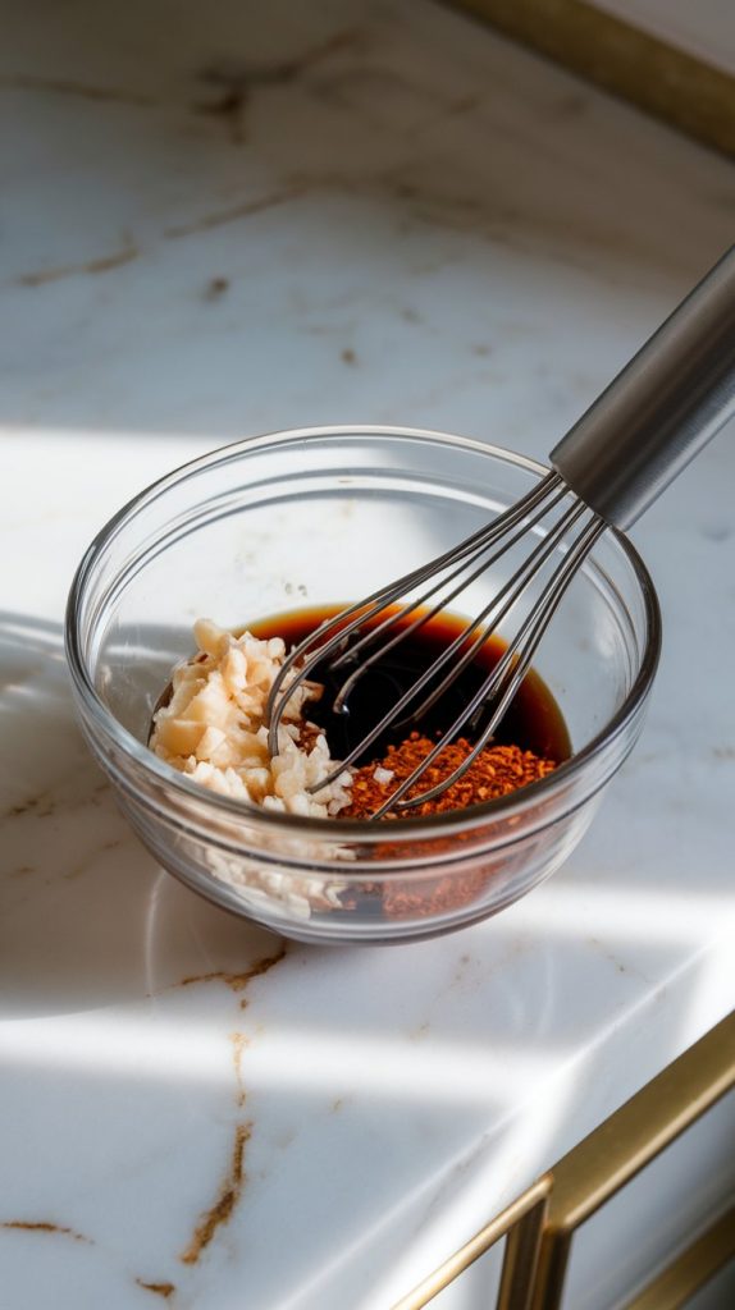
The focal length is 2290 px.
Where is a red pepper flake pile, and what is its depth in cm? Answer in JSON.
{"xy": [460, 793], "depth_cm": 58.8}
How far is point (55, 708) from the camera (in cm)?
65.3
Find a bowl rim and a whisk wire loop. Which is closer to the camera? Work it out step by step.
Bowl rim: at (352, 827), depth ~ 51.9 cm
Whisk wire loop: at (382, 603), depth ~ 60.5 cm
Compare the depths: 51.9 < 60.5
Answer: bowl rim
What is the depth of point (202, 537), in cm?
65.8
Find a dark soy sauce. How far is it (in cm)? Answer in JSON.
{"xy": [402, 673], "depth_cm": 62.4}
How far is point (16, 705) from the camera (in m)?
0.652
